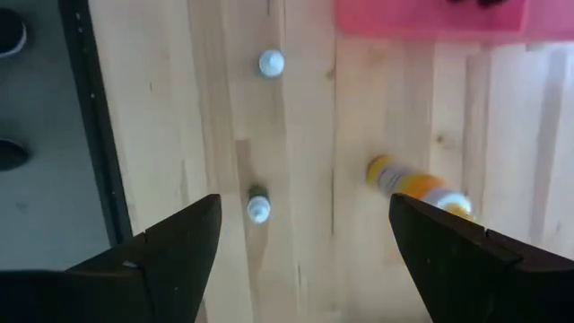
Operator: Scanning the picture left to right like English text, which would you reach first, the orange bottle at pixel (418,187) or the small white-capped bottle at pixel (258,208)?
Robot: the small white-capped bottle
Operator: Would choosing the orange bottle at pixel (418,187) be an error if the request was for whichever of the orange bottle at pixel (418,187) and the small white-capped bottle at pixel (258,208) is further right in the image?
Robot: no
